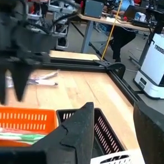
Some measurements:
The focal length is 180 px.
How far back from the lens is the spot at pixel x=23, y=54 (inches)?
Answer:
12.1 in
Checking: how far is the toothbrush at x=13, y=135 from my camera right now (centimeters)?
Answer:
35.6 cm
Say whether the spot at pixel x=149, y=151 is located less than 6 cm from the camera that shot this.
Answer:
no
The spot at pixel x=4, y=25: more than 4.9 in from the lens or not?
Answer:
yes
